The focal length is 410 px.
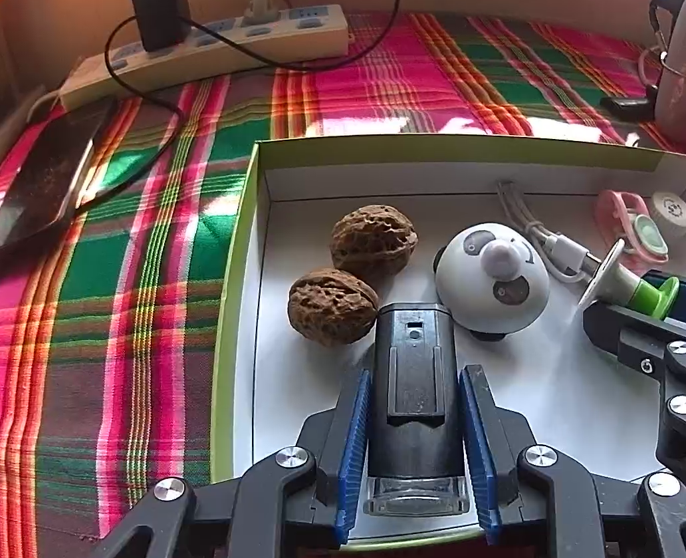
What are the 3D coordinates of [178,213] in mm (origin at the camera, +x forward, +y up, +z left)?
(193, 32, 84)

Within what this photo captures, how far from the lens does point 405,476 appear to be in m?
0.096

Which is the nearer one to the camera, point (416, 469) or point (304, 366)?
point (416, 469)

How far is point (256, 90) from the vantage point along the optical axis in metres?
0.262

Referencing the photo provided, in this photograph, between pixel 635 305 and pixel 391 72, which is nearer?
pixel 635 305

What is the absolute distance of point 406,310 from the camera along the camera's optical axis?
12.8 cm

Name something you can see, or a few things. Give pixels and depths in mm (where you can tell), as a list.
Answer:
- power strip (213, 45): 271 mm
- phone (46, 181)
- white panda-face dome (492, 280): 136 mm

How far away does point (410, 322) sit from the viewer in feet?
0.412

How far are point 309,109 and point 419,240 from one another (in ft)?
0.412

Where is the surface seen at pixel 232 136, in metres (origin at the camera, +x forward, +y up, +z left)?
(0.229, 0.084, 0.068)

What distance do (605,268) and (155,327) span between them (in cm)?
17.4

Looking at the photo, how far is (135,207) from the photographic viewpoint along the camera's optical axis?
0.200 meters

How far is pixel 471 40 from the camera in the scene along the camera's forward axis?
12.54 inches

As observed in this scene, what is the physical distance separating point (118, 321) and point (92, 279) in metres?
0.033

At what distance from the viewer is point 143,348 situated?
0.150 meters

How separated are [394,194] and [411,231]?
0.043 metres

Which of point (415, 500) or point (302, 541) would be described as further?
point (415, 500)

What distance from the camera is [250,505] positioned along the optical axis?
0.066m
